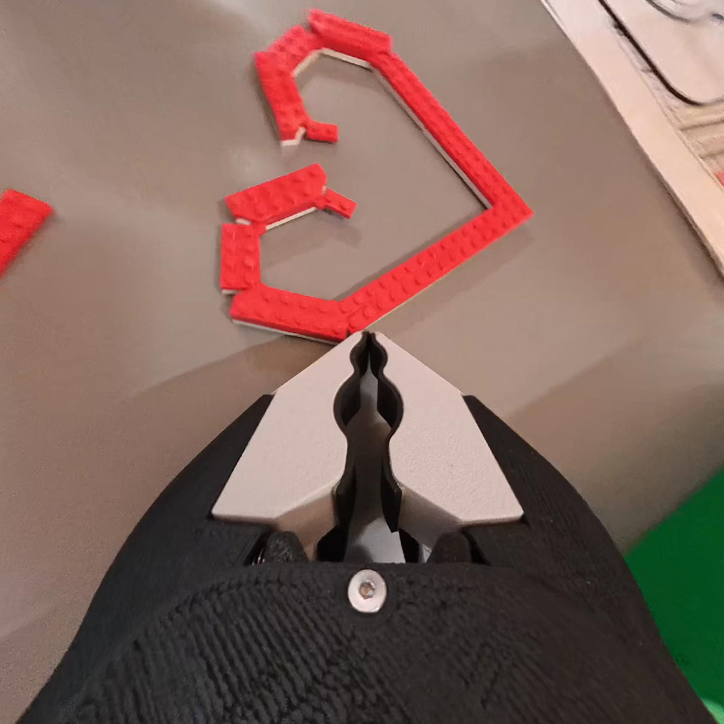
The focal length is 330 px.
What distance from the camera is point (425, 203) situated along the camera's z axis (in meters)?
0.182

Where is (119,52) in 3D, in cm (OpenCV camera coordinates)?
(-12.2, -15.5, 16.9)

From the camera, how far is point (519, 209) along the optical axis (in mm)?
184

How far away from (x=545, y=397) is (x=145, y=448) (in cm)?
18.2

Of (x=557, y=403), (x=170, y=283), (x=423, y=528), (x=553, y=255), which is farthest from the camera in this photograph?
(x=553, y=255)

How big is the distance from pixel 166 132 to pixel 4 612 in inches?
7.93

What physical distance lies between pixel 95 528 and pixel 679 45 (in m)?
0.498

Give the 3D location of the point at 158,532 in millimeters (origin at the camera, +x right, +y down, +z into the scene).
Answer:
(-38, 32, 63)

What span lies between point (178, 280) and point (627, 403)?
234mm

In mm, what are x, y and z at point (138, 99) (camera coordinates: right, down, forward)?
(-109, -129, 165)

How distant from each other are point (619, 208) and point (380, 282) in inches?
7.04

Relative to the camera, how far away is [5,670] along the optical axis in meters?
0.106

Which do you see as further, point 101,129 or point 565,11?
point 565,11

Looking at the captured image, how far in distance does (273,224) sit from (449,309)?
0.097 meters

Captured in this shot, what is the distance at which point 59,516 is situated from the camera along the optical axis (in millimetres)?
118

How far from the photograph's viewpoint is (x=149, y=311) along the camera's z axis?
141 millimetres

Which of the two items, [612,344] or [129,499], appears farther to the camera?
[612,344]

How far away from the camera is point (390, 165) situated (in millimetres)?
184

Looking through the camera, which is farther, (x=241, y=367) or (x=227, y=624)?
(x=241, y=367)

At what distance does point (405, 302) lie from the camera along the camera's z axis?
0.164 m

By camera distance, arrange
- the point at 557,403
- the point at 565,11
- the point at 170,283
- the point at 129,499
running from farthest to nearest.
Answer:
the point at 565,11 > the point at 557,403 > the point at 170,283 > the point at 129,499

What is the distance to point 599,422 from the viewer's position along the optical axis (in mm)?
168

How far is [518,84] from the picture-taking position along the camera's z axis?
221 mm
